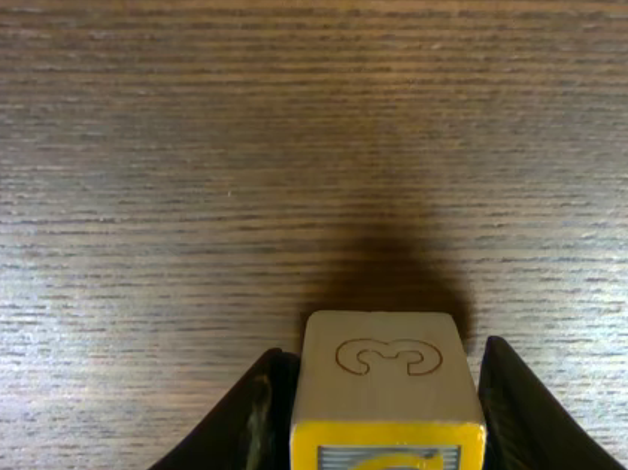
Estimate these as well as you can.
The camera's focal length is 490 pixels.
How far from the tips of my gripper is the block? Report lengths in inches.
Roughly 0.9 in
